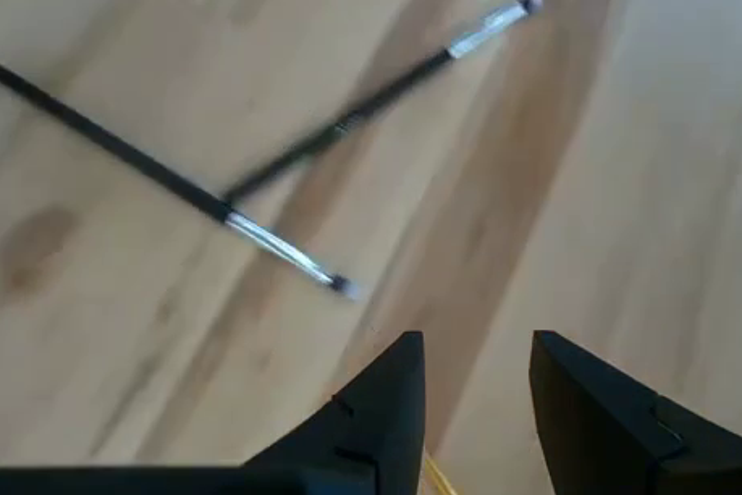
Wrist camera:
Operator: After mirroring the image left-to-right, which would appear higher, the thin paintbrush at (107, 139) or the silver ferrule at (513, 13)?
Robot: The silver ferrule
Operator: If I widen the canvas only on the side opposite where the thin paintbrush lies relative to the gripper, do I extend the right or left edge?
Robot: Right
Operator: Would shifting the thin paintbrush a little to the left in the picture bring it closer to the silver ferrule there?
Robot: No
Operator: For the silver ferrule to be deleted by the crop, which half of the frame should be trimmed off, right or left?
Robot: Right
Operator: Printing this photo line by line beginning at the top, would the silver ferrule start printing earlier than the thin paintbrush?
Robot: Yes
